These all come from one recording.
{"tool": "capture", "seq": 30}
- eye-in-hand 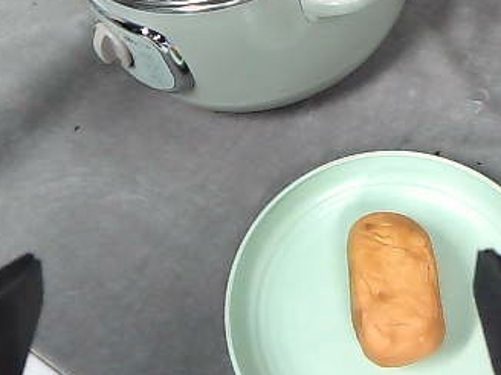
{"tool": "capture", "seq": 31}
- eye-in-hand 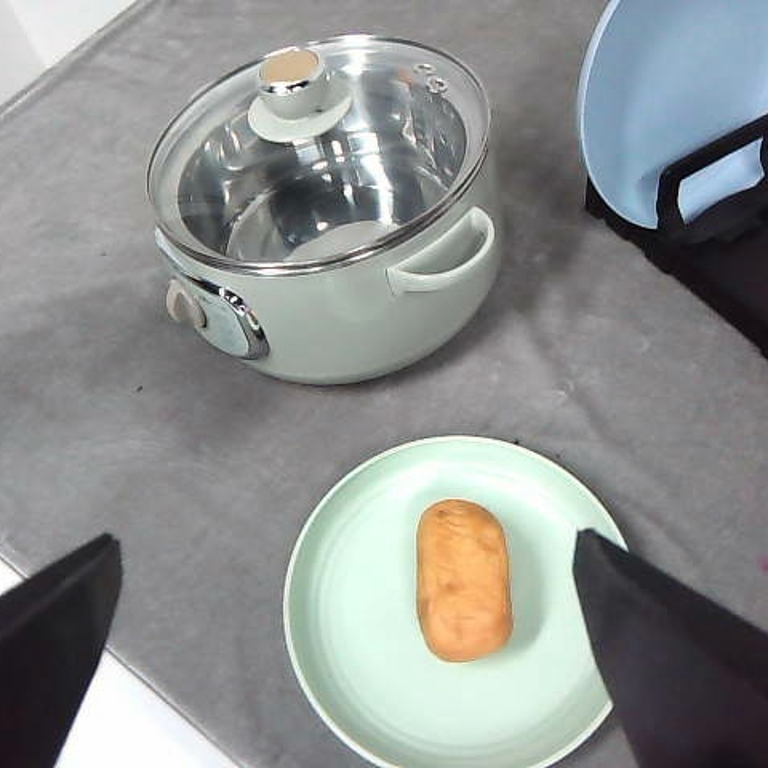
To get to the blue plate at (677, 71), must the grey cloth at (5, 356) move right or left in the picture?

right

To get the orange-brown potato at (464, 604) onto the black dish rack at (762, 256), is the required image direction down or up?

up

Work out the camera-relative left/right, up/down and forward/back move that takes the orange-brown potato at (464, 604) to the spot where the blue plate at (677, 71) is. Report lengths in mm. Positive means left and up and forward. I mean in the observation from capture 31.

-168, 335, 124

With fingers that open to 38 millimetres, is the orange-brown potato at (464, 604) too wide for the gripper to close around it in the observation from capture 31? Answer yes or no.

yes

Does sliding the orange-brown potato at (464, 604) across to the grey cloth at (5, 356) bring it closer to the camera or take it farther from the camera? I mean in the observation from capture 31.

farther

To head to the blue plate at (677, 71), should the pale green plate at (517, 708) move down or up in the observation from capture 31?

up

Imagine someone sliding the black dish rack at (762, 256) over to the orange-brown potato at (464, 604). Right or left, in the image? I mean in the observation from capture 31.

left

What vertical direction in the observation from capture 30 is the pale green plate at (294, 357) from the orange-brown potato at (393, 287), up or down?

down

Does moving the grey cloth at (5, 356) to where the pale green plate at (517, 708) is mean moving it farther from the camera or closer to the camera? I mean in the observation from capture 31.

closer

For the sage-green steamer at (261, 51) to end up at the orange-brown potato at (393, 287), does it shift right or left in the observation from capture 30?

right

